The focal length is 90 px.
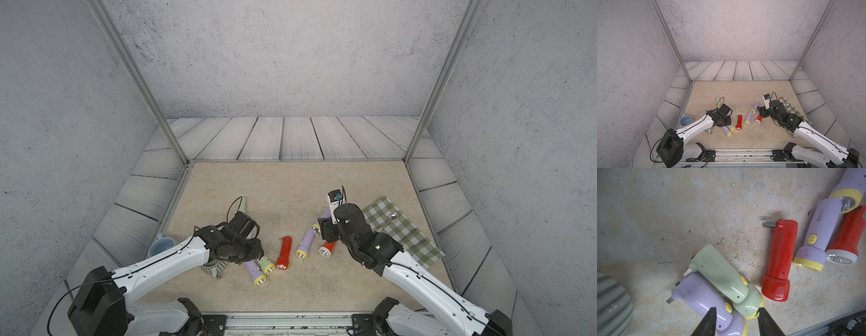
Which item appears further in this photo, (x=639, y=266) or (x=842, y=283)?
(x=842, y=283)

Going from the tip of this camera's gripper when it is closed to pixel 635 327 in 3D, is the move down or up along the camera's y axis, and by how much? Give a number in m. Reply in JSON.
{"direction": "down", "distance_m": 0.041}

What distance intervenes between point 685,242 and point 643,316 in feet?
0.378

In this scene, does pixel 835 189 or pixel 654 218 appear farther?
pixel 835 189

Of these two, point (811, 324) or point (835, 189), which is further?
point (811, 324)

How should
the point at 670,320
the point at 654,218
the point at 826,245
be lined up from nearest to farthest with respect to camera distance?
the point at 654,218, the point at 670,320, the point at 826,245

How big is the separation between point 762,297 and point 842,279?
0.282m

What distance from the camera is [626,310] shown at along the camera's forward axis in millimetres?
108

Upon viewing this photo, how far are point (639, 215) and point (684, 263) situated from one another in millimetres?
73

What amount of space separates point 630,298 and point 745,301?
0.153 metres

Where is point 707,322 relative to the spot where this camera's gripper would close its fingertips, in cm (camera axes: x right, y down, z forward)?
(-2.2, -0.2, -2.1)

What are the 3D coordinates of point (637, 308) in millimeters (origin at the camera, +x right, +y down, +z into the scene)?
(-134, 66, 128)

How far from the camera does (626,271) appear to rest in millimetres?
118

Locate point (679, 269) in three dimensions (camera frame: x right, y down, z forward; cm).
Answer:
(-8.0, 1.6, 13.5)

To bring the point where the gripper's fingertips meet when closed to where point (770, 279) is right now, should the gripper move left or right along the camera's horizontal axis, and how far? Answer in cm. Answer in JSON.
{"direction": "right", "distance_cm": 5.8}

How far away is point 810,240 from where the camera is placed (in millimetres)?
168

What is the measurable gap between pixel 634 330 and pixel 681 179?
0.662ft

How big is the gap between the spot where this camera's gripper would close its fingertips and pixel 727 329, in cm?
6.0

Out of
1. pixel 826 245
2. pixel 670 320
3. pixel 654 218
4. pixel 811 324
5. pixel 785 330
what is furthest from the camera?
pixel 811 324

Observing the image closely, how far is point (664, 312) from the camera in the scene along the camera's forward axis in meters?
0.139

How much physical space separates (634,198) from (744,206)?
5.33 inches

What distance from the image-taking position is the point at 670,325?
0.476 feet

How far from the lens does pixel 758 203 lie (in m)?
0.151

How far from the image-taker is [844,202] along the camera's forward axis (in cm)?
15.9

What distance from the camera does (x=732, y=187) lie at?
135 mm

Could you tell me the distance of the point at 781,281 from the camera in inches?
5.98

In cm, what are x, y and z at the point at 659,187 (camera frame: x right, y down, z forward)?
(-9.0, -7.8, 11.2)
